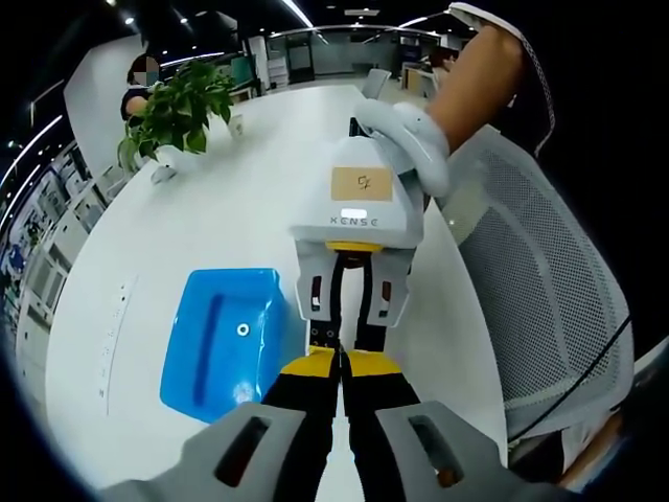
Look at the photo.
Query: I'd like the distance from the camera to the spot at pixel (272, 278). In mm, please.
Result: 222 millimeters from the camera.
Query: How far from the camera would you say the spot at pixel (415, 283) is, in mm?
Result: Looks like 261 millimeters.
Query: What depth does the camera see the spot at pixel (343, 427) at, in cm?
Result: That's 16.3 centimeters.
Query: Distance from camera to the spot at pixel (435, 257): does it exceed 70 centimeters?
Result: No.
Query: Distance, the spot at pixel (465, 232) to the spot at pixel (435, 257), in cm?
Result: That's roughly 11.9 centimeters.
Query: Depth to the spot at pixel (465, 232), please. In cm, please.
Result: Close to 34.4 centimeters.
